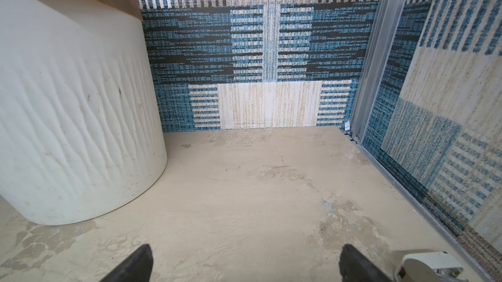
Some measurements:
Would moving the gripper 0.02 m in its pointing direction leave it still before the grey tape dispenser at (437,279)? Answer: yes
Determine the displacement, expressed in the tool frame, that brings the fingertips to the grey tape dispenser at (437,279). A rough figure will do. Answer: It's 7 in right, 4 in down and 2 in forward in the gripper's frame.
